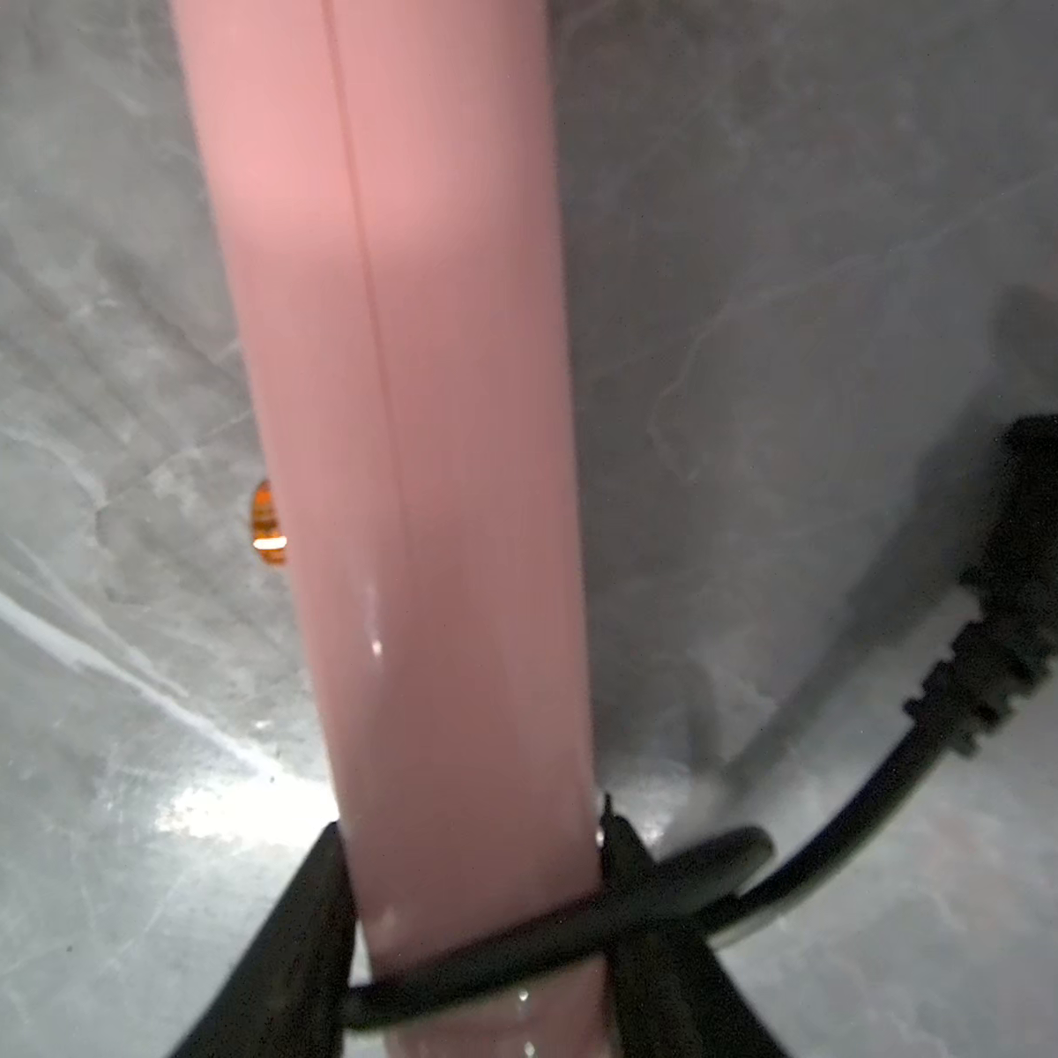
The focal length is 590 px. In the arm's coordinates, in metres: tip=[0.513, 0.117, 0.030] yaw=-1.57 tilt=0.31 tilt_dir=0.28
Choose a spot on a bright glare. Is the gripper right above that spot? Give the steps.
Bright glare: pixel (219, 807)
Spot straight below the gripper: (469, 805)
Error right in the image ≈ -0.047 m
Error up in the image ≈ -0.004 m
Image right, in the arm's axes = (cos(yaw), sin(yaw)) = (cos(-1.57), sin(-1.57)) = (0.001, -1.000)
Image up, in the arm's axes = (-sin(yaw), cos(yaw)) = (1.000, 0.001)
Move = error right * image right + error up * image up = -0.047 * (0.001, -1.000) + (-0.004) * (1.000, 0.001) = (-0.004, 0.047) m
Goal = tip + move = (0.513, 0.117) + (-0.004, 0.047) = (0.509, 0.164) m
Length of the move = sqrt((-0.004)^2 + 0.047^2) = 0.047 m
Lined up (within 0.02 m)? 0.047 >= 0.02, so no
